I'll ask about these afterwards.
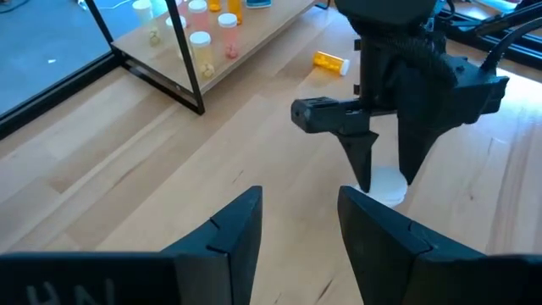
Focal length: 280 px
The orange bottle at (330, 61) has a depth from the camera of 0.489 m.
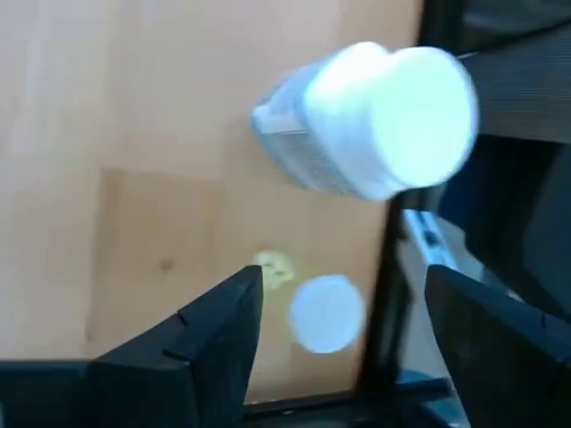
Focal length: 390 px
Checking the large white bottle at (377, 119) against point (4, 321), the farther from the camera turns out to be point (4, 321).
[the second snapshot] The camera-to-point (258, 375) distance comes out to 0.186 m.
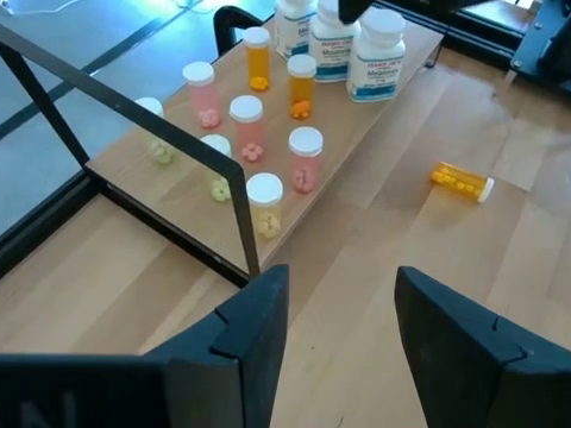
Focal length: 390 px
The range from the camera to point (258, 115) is 0.331 m.
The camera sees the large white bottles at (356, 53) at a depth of 0.384 m.
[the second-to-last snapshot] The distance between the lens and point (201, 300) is 0.081 m.
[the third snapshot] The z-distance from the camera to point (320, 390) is 0.308 m.
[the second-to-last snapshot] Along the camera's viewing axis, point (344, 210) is 0.189 m out.
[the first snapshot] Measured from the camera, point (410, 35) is 0.199 m away.
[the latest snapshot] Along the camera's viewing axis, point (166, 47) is 1.906 m out.
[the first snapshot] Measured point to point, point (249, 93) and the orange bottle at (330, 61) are 0.159 m apart.
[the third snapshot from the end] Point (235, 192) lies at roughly 0.357 m from the camera.
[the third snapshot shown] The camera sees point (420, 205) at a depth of 0.408 m.
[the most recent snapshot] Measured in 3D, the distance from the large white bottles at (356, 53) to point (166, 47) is 1.776 m.
